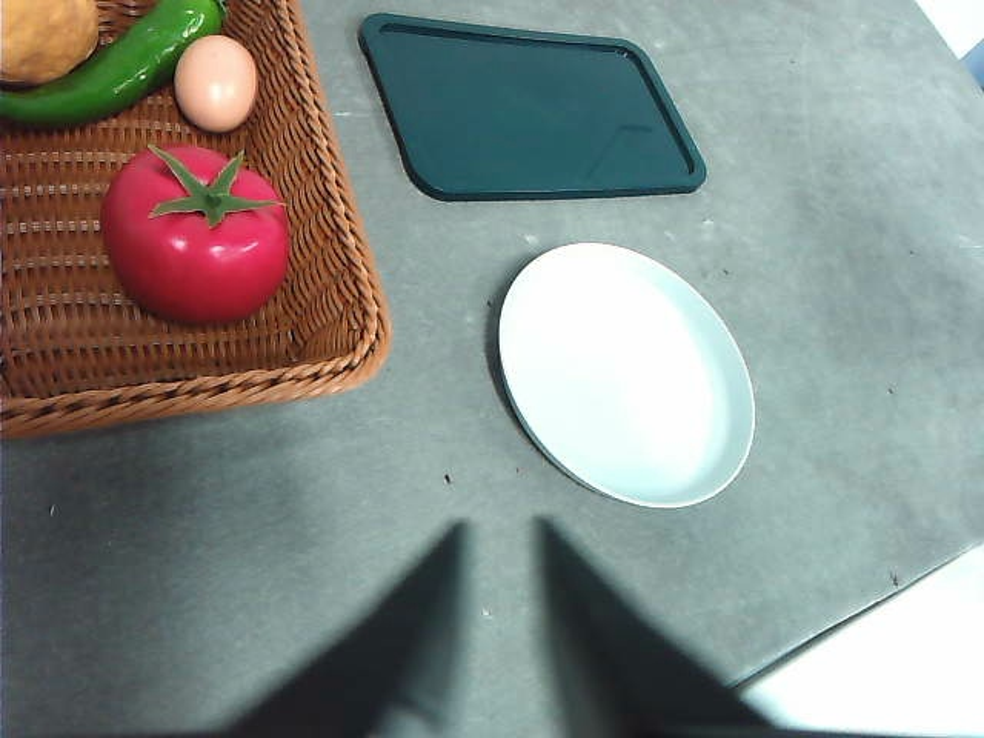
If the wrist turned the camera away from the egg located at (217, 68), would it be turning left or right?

right

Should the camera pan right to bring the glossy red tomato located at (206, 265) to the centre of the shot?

no

